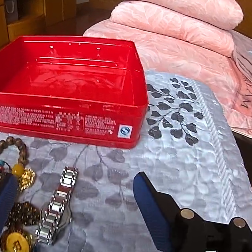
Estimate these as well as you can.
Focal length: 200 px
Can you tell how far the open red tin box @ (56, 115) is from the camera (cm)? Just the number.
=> 21.3
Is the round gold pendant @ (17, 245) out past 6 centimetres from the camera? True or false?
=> true
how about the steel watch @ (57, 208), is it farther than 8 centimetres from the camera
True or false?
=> true
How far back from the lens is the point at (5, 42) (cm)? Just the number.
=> 148.9
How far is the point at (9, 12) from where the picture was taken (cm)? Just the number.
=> 141.0
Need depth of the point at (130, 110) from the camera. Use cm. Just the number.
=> 21.0
